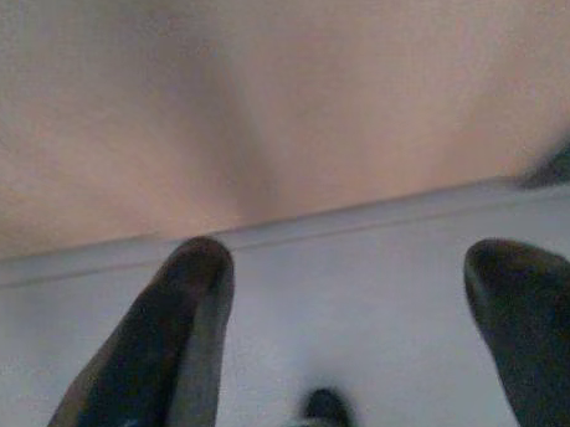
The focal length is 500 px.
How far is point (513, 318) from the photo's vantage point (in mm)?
79

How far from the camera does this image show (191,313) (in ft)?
0.24

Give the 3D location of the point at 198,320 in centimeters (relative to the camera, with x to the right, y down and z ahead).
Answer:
(-1.3, 1.6, 7.3)

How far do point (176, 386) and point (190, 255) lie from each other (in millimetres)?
32

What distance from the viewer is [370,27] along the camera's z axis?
0.28m

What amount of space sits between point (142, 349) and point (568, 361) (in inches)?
2.26

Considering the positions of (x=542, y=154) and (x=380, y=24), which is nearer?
(x=380, y=24)

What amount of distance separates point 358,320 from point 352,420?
0.12m

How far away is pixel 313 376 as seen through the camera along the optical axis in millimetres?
633

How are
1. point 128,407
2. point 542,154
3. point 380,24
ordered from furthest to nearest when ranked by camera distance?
point 542,154 → point 380,24 → point 128,407

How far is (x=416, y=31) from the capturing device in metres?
0.29

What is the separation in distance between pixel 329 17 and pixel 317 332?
1.505ft

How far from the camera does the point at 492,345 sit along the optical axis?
0.305 ft

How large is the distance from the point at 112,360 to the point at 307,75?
0.903 feet

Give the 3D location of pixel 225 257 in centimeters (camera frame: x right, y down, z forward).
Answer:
(-1.1, 0.8, 9.5)

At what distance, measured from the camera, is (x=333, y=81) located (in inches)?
12.81

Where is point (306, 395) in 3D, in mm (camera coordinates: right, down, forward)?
(28, 233, 629)

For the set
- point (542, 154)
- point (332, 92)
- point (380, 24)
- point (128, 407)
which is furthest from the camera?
point (542, 154)

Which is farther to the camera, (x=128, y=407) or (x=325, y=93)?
(x=325, y=93)

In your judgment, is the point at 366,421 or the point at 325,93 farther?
the point at 366,421

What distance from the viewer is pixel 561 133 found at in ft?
1.63

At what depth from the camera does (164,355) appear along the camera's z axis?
6.4 cm
